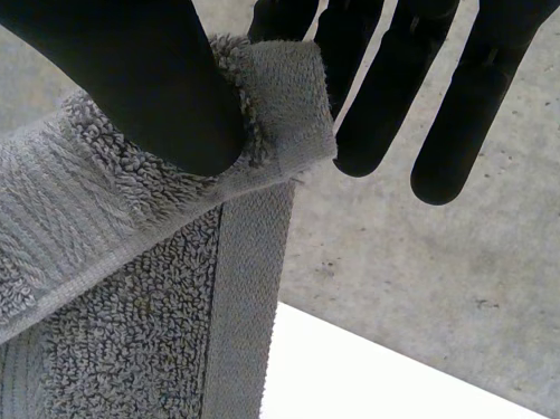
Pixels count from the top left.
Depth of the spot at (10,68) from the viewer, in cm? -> 71.5
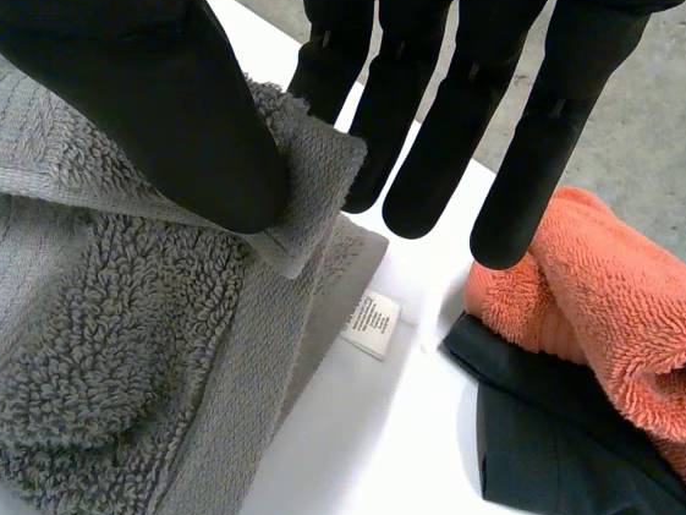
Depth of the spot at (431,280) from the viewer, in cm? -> 31.8
